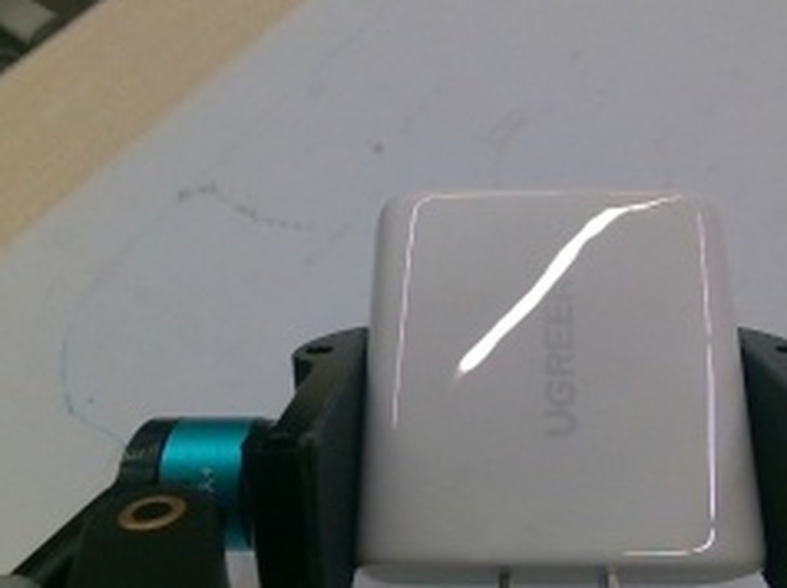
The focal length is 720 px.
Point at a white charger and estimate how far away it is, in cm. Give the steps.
Pixel: (557, 470)
Edges: (365, 452), (748, 452)
Size in pixels = 748 - 365 = 383 px
True size ≈ 4.9 cm
Depth = focal length × true size / size in pixels = 720 × 4.9 / 383 = 9.2 cm
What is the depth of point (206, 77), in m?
0.24
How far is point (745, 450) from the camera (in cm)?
9.3
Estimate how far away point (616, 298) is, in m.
0.10
